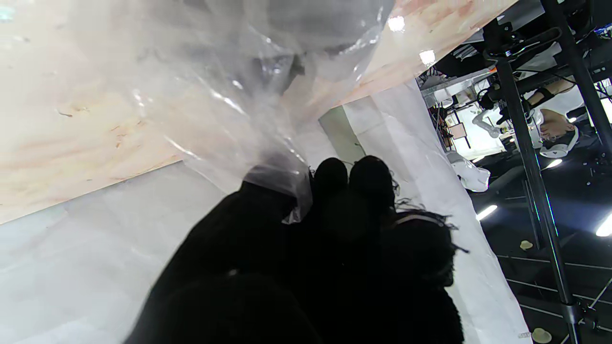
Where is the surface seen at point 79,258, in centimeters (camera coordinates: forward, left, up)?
(35.5, 31.2, -11.0)

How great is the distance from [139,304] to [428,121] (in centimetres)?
57.3

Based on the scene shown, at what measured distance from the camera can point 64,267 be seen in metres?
0.35

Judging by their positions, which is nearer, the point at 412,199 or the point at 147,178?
the point at 147,178

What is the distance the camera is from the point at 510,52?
1.306ft

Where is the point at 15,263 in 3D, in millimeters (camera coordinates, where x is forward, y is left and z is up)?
(337, 383, -112)

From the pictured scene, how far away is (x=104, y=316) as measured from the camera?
346mm

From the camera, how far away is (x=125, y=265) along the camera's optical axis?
36.5cm

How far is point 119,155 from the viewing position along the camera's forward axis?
11.24 inches

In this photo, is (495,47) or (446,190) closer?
(495,47)

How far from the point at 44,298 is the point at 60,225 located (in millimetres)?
95

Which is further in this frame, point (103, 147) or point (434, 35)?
point (434, 35)

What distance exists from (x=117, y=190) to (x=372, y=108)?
441 millimetres

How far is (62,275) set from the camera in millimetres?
346

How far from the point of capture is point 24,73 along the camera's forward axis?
130 millimetres

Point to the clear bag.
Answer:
(229,95)

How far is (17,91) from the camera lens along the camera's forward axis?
13.8cm

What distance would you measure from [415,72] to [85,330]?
63.8 cm
